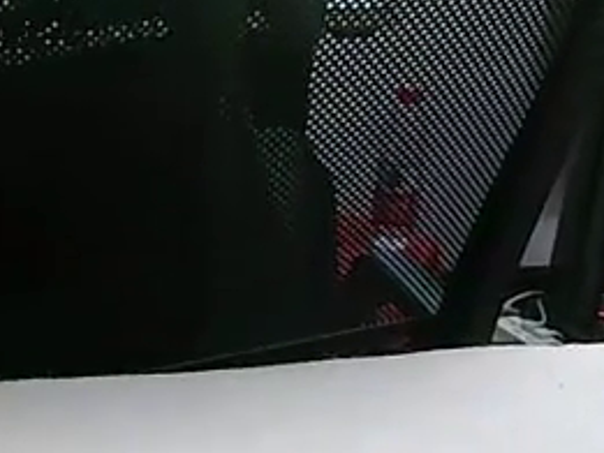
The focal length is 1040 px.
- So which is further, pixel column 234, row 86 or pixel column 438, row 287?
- Pixel column 438, row 287
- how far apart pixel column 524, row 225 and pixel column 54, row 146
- About 258 mm
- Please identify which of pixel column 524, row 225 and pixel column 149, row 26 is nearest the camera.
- Pixel column 149, row 26
